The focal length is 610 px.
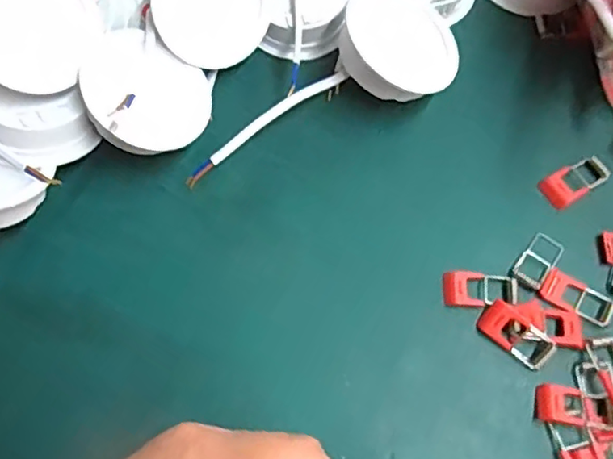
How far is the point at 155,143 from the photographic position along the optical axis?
1.055 ft

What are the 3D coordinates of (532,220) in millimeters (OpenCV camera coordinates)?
(123, -5, 342)

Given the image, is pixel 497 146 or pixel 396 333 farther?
pixel 497 146

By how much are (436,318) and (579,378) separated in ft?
0.24

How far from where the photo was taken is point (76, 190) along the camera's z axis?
341mm

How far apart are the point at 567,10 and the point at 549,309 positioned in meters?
0.20

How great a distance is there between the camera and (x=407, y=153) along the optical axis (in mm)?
348

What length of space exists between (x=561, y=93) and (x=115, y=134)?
0.26m

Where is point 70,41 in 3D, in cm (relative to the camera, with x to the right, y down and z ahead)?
(-12.3, -9.8, 31.0)

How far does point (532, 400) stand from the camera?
30.8 centimetres

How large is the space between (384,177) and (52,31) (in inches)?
7.55

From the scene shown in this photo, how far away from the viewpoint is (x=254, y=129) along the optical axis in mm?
343

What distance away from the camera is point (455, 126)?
361mm

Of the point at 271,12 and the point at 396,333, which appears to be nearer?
the point at 396,333

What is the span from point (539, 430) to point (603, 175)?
14.5 centimetres

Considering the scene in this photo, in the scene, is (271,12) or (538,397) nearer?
(538,397)

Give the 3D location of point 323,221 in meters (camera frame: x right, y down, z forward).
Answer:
(0.009, -0.004, 0.333)

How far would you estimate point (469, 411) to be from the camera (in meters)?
0.31

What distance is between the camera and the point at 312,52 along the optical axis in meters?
0.37

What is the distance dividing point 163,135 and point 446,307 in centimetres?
17.6

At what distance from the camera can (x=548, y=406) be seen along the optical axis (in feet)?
0.99
